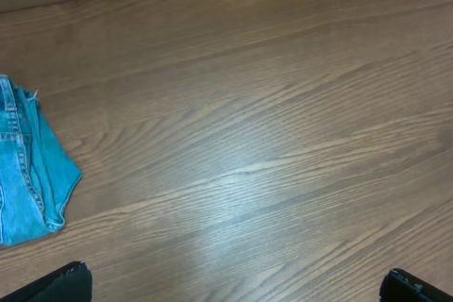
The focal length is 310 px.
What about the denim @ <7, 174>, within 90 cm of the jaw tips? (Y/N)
Y
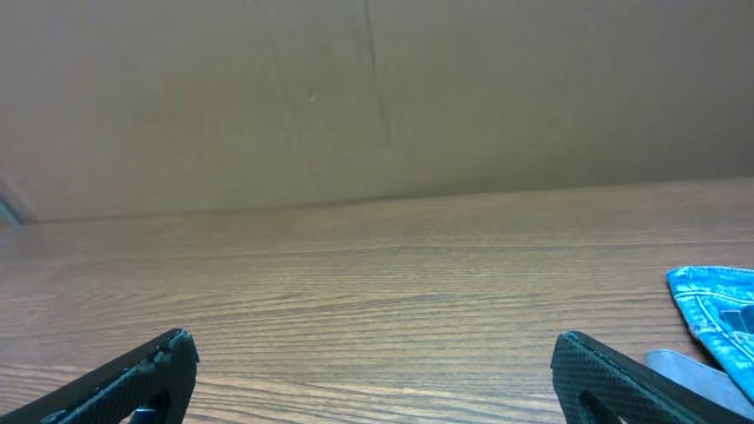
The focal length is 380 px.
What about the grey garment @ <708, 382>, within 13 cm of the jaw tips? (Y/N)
N
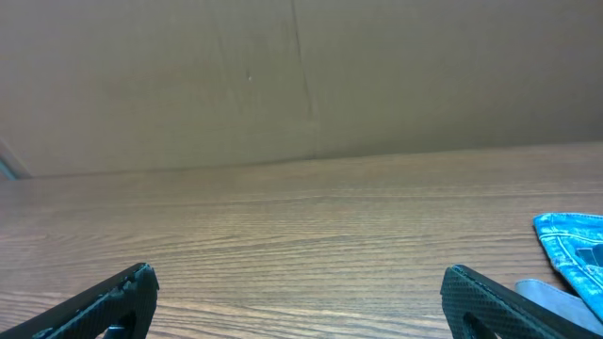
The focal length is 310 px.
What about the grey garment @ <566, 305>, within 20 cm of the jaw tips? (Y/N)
N
